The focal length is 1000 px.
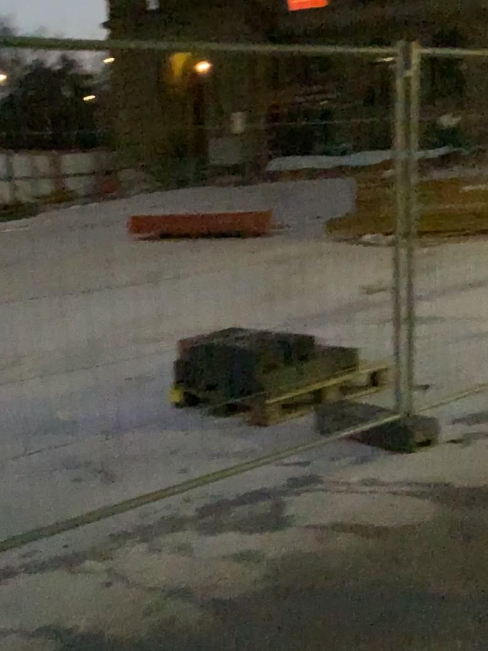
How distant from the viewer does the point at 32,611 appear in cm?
334

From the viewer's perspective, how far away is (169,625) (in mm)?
3208

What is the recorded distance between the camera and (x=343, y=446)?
4739 millimetres

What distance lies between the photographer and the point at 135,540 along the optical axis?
3878 millimetres

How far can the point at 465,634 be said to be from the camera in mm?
3092

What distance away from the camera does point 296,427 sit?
4.56 m

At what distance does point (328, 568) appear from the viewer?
3.61 m
